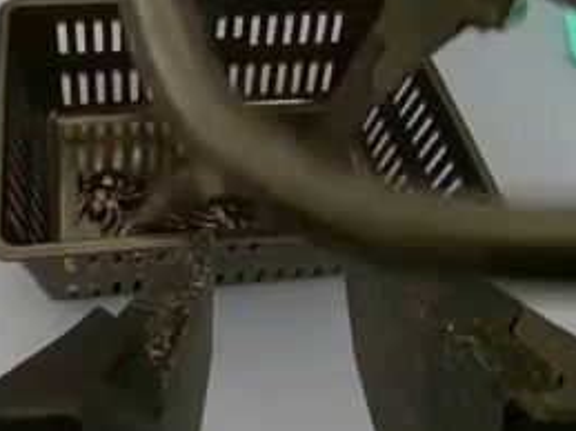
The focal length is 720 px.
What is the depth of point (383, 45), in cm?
20.3
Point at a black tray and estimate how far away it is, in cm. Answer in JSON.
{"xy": [78, 125], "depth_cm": 29.5}
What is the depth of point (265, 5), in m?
0.28
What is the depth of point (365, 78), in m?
0.21
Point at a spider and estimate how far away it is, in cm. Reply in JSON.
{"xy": [107, 192], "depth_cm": 27.2}
